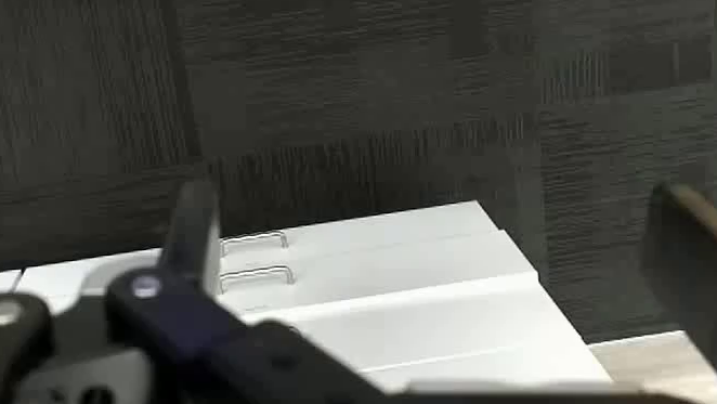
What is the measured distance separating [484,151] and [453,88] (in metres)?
0.138

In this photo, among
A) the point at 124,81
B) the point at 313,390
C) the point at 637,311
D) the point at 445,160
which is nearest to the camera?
the point at 313,390

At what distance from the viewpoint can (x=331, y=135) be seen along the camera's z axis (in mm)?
1427

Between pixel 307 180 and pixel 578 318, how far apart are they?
2.060 feet

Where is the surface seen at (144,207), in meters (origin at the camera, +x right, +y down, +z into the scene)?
(-0.392, 0.010, 1.431)

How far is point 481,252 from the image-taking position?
4.102 feet

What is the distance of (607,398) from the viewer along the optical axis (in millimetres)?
100

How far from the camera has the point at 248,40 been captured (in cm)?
133.6

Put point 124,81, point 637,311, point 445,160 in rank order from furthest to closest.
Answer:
point 637,311 > point 445,160 > point 124,81

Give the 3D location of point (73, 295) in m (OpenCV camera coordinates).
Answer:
(-0.458, 0.149, 1.255)

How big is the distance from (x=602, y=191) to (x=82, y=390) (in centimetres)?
152.8

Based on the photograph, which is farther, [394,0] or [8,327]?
[394,0]

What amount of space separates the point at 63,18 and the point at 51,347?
1.298 m

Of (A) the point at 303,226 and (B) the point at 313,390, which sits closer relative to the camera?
(B) the point at 313,390

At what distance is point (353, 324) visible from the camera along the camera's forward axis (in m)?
1.080

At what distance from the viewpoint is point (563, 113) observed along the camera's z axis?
1480 mm

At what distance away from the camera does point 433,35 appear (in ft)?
4.534

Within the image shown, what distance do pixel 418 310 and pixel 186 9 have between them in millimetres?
629

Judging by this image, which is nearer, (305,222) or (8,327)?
(8,327)

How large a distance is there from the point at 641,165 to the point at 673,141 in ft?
0.232

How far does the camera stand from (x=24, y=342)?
101 mm

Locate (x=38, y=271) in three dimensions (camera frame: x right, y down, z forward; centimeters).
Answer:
(-56.1, 12.2, 136.3)

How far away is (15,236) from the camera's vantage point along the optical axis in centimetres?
141.8
